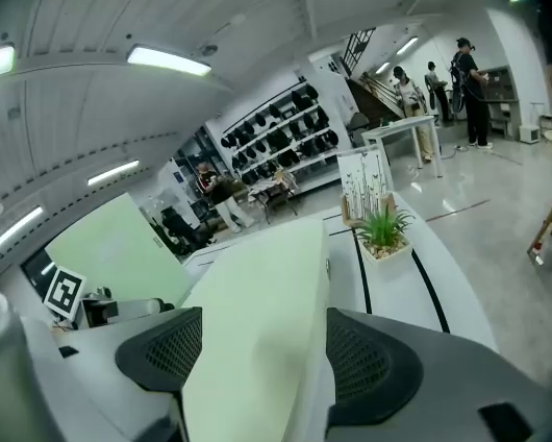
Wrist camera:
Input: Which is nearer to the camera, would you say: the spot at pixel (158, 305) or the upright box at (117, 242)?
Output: spot at pixel (158, 305)
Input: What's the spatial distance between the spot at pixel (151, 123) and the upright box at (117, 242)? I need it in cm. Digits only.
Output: 365.1
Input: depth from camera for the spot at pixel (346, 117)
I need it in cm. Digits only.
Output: 414.7
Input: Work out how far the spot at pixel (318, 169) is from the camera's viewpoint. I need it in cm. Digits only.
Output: 377.9
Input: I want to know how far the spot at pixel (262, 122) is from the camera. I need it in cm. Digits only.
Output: 262.0
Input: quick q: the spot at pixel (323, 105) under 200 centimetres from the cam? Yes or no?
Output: No.
